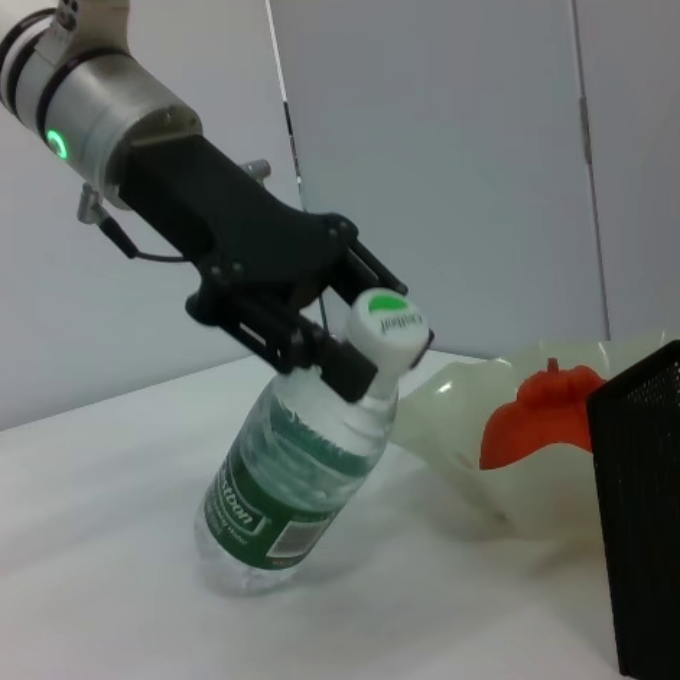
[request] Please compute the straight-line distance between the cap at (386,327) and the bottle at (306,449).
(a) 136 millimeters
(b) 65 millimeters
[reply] (b)
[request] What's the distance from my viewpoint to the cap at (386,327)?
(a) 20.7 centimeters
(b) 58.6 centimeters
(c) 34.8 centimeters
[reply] (c)
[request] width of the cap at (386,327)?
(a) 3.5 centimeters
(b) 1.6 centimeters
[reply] (a)
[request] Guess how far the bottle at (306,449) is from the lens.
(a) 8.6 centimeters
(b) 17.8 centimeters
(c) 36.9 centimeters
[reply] (c)
